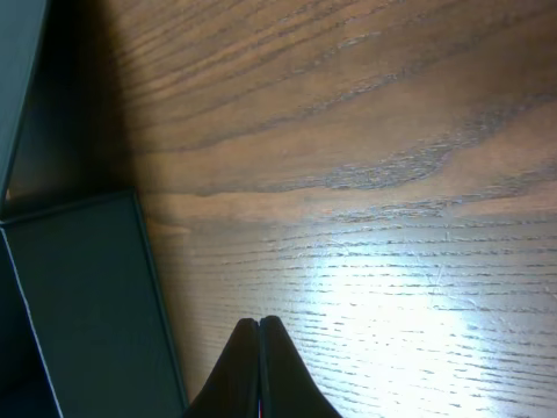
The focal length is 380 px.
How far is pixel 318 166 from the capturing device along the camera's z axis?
0.166 metres

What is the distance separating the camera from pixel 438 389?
163 mm

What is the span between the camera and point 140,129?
22.1cm

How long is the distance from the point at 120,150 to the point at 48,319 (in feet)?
0.355

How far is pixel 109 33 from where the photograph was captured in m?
0.213

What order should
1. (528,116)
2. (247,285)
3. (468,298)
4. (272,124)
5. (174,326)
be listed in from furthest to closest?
(174,326), (247,285), (272,124), (468,298), (528,116)

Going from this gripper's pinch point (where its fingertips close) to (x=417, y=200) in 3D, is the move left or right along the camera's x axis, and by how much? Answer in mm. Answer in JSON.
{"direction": "right", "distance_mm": 59}

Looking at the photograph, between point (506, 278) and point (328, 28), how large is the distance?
113 millimetres

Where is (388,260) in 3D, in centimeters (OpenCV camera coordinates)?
(4.5, 2.1, 16.0)

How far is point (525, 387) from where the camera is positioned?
0.145 meters

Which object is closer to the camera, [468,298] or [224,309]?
[468,298]

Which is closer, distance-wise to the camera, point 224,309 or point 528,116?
point 528,116

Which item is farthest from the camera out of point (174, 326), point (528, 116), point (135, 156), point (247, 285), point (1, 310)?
point (1, 310)

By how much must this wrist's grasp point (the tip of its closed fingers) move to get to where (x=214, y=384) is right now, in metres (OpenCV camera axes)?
(-0.004, -0.006, -0.034)

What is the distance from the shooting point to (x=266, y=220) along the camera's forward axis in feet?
0.617

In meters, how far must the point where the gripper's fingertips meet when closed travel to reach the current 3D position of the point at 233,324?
0.133

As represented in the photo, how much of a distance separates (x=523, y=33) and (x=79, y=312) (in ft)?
0.768

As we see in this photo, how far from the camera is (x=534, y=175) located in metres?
0.126

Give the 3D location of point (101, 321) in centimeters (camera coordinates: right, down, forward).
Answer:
(-10.4, 6.6, 21.5)

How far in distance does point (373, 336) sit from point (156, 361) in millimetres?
150

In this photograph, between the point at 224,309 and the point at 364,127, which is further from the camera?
the point at 224,309

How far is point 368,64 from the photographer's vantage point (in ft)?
0.472

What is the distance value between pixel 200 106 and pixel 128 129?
63 mm

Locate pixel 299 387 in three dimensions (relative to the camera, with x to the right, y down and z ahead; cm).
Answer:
(0.3, 2.8, 6.1)

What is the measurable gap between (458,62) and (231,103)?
9.8 centimetres

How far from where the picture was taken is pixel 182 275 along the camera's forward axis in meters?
0.234

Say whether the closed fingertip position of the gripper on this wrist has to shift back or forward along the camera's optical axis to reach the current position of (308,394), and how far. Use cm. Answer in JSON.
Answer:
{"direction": "back", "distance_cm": 3.6}
